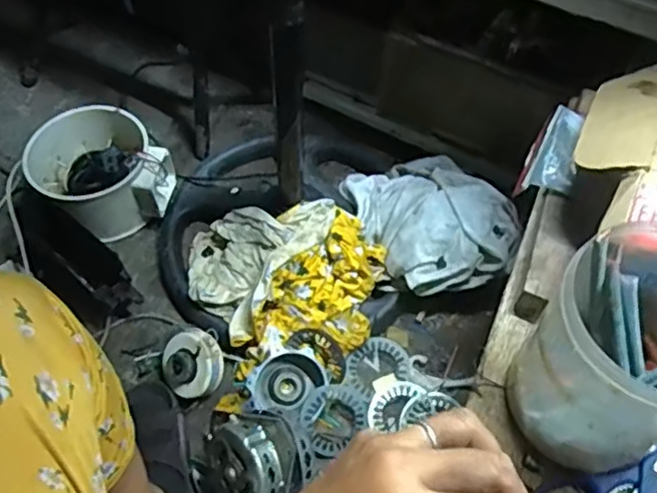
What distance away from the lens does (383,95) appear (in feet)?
3.62

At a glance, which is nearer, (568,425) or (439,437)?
(439,437)

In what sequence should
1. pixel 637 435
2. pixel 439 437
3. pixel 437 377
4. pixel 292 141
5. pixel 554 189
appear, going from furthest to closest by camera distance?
pixel 437 377, pixel 292 141, pixel 554 189, pixel 637 435, pixel 439 437

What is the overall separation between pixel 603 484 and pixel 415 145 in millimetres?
709

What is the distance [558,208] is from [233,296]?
18.77 inches

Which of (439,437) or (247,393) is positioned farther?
(247,393)

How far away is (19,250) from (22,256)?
0.01 metres

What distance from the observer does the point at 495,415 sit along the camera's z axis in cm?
57.4

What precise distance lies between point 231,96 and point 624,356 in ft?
3.00

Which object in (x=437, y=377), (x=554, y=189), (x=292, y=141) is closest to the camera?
(x=554, y=189)

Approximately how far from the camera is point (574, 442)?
507mm

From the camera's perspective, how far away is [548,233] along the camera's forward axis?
63.6 cm

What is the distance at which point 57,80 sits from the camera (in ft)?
4.18

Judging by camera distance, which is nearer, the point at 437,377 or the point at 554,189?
the point at 554,189

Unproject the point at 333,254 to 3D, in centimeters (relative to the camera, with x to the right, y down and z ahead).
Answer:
(0.6, 1.1, 92.6)

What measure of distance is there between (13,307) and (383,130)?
2.564 ft

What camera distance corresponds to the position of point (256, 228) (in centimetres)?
95.9

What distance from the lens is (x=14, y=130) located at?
119.3cm

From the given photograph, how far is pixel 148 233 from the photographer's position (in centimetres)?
105.5

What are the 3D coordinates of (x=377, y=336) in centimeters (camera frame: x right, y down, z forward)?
(7.1, 13.2, 94.5)

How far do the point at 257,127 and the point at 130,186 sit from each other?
0.30m

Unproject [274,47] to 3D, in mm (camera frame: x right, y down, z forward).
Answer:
(-60, -221, 708)

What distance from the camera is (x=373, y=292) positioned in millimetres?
962
